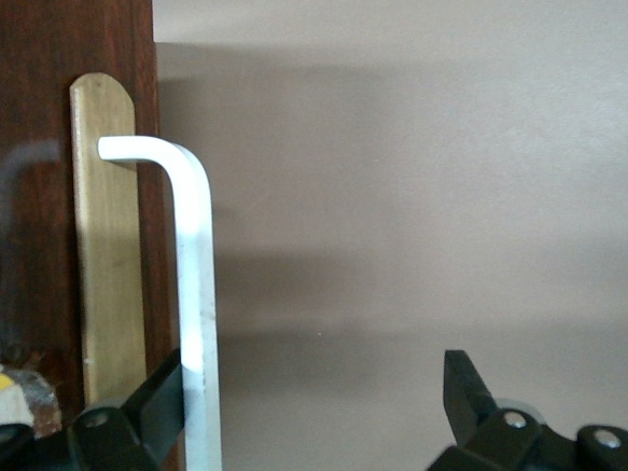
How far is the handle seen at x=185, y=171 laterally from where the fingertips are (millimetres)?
40 to the left

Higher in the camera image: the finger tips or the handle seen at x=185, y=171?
the handle seen at x=185, y=171

